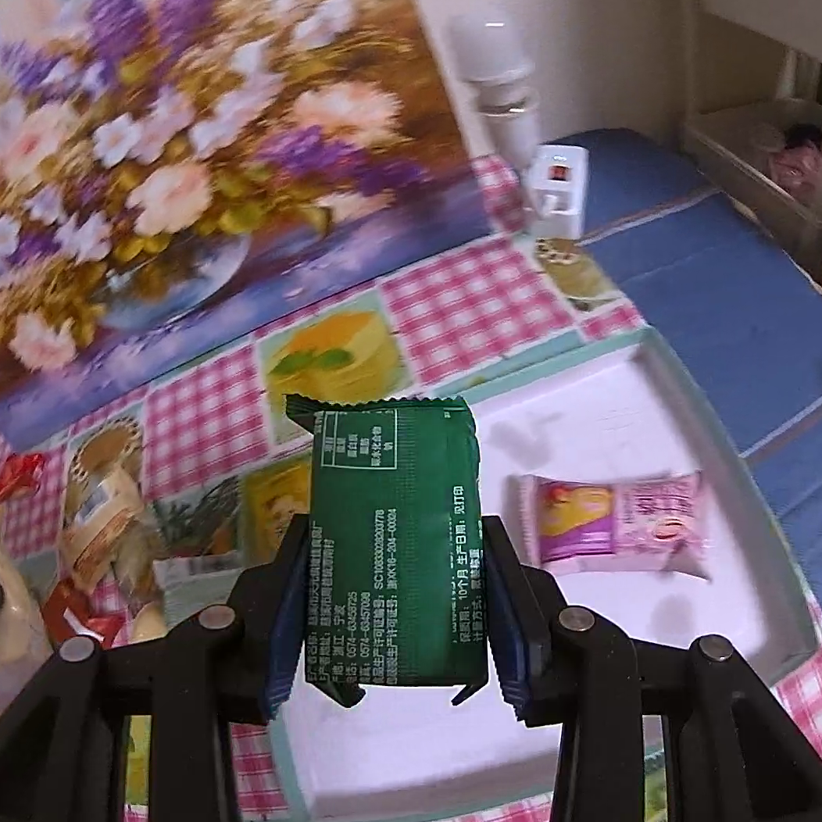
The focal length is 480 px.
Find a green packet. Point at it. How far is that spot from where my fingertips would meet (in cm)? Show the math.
Where the fingertips would meet: at (393, 532), depth ≈ 12.9 cm
Green packet: at (397, 609), depth ≈ 9.7 cm
Forward = object depth - fingertip depth = 9.7 - 12.9 = -3.2 cm
Right of the fingertips ≈ 0.0 cm
Down from the fingertips ≈ 0.9 cm
Straight-line distance = sqrt(forward^2 + right^2 + down^2) = sqrt((-3.2)^2 + 0.0^2 + 0.9^2) = 3.3 cm
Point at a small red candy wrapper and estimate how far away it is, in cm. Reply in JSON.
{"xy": [19, 479], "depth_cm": 37.5}
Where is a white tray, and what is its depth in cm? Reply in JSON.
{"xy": [402, 758], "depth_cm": 21.0}
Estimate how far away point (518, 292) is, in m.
0.360
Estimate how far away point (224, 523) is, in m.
0.327
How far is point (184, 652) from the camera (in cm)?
6.5
